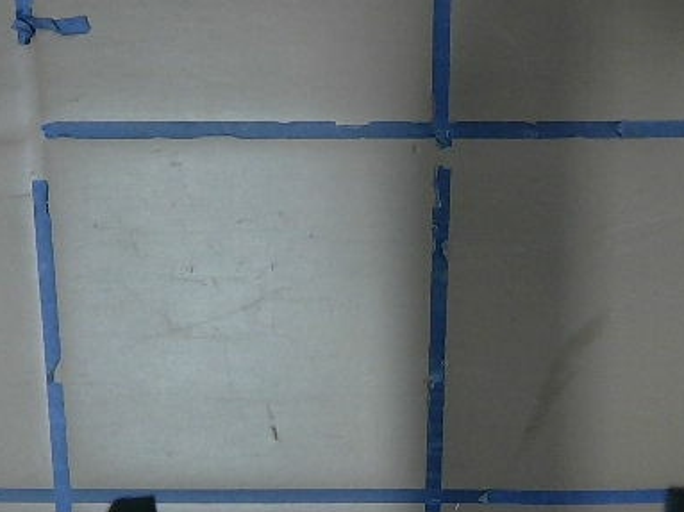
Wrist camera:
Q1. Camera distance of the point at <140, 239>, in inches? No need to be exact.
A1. 20in

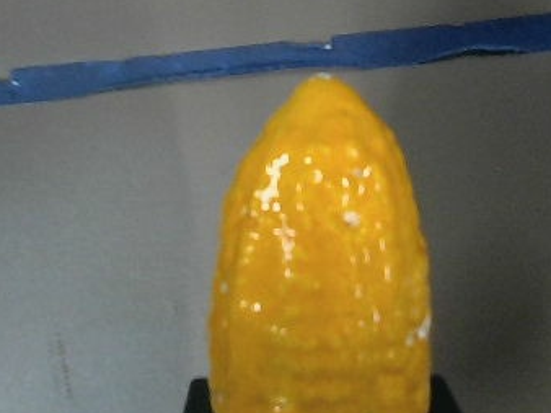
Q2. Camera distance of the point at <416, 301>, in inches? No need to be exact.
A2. 5in

